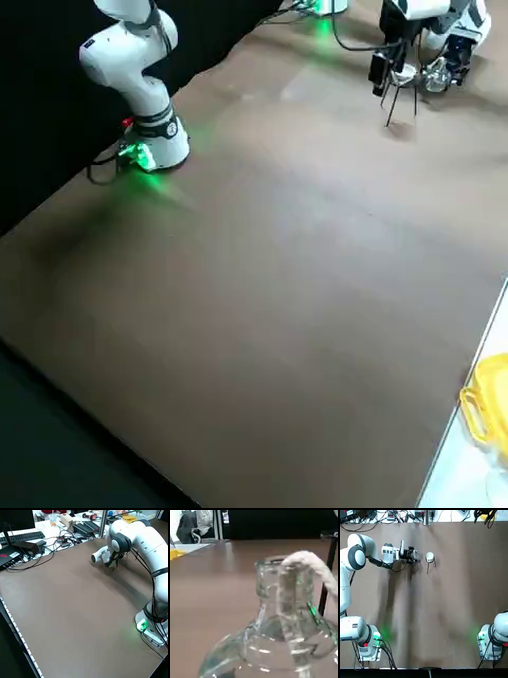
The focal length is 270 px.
Q1. If you measured from the camera, would pixel (248, 539) or the alcohol lamp at (289, 675) be closer? Return JSON.
A1. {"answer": "alcohol lamp at (289, 675)"}

Q2. Checking: how far is pixel (185, 668) from my camera right now, in inches? Roughly is fine. Return JSON.
A2. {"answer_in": 11}

Q3. Compare pixel (175, 561) with pixel (305, 657): which one is closer to the camera? Return JSON.
A3. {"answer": "pixel (305, 657)"}

